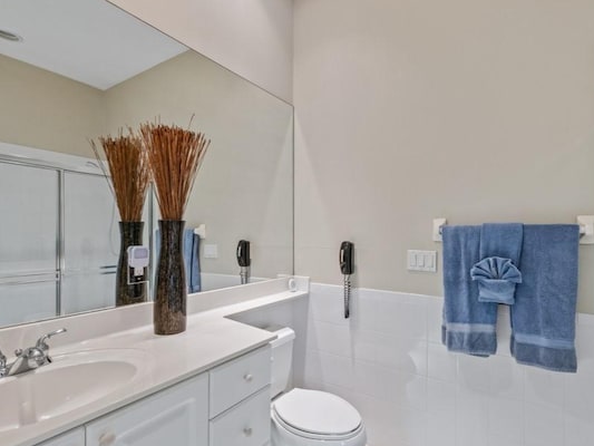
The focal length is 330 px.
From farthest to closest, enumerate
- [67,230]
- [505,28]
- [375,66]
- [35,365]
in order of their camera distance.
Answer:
1. [375,66]
2. [505,28]
3. [67,230]
4. [35,365]

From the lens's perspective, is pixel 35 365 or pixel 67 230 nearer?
pixel 35 365

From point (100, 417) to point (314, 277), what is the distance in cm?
137

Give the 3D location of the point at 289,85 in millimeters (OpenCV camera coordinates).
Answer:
(-40, -869, 2153)

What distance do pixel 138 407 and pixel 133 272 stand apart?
2.06 ft

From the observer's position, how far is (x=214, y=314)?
156cm

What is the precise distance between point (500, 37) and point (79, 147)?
1794 mm

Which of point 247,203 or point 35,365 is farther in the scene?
point 247,203

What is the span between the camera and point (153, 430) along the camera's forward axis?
866 millimetres

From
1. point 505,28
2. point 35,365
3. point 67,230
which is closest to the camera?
point 35,365

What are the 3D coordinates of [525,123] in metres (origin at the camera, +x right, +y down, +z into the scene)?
(1.00, -0.43, 1.39)

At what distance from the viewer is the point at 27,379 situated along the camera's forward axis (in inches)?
35.6

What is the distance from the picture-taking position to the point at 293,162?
7.03ft

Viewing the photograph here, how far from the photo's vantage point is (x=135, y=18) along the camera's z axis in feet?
4.55

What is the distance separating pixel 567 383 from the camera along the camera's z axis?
1.25m

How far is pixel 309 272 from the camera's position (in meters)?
2.04

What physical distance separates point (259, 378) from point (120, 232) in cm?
77

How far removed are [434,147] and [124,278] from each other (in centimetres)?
151

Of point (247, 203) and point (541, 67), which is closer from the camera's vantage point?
point (541, 67)

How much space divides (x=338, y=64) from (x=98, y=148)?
1357mm

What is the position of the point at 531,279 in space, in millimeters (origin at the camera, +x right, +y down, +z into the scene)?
(979, 236, 1292)

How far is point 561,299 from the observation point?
122cm

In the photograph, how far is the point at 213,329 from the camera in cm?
133
